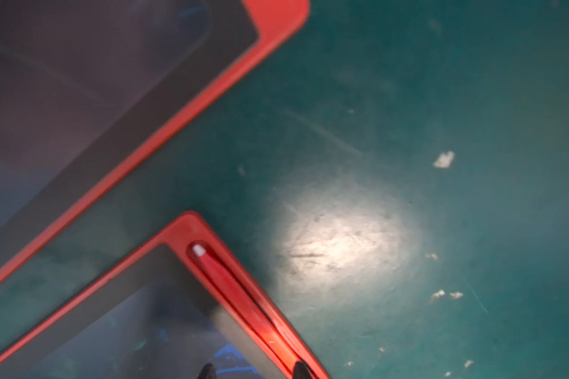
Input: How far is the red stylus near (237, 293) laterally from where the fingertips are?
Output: left by 7mm
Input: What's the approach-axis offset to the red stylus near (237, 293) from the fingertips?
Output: approximately 18mm
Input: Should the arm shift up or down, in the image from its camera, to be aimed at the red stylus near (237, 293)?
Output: up
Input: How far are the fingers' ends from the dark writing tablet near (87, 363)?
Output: approximately 77mm
